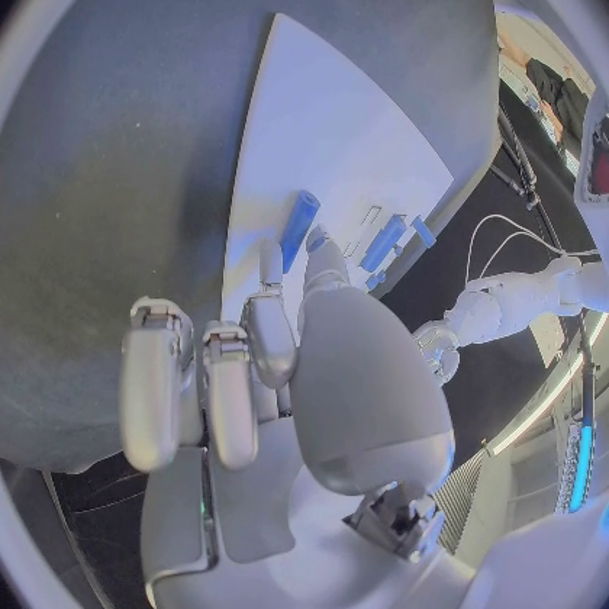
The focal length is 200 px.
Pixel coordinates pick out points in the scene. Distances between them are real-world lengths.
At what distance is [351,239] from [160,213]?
0.16 metres

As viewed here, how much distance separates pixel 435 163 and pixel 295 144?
21.2 centimetres

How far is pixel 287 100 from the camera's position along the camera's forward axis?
6.7 centimetres

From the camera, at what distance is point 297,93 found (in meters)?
0.07

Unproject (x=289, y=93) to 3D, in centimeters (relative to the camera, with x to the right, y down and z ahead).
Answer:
(-0.7, -7.2, 6.5)

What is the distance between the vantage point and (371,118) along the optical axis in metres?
0.10

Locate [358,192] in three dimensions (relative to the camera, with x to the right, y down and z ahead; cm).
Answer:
(4.4, -7.3, 14.5)

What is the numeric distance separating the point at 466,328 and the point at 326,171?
0.40m

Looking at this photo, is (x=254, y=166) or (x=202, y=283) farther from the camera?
(x=202, y=283)

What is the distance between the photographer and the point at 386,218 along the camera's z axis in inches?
6.98

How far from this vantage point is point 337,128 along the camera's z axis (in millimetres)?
91

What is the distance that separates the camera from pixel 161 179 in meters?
0.06

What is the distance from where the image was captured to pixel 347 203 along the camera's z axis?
148mm

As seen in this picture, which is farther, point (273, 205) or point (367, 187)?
point (367, 187)

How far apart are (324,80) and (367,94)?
3.3 centimetres

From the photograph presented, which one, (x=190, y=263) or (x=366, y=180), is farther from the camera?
(x=366, y=180)

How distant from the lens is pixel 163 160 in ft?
0.19

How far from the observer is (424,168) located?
179 millimetres

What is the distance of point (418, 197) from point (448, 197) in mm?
228

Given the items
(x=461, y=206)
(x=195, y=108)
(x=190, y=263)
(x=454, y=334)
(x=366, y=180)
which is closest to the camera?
(x=195, y=108)

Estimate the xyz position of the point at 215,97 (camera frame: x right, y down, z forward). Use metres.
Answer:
(-0.034, -0.062, 0.053)

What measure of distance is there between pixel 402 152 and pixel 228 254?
0.515 feet

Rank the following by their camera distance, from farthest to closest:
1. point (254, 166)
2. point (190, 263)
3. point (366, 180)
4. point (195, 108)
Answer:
point (366, 180) > point (190, 263) > point (254, 166) > point (195, 108)
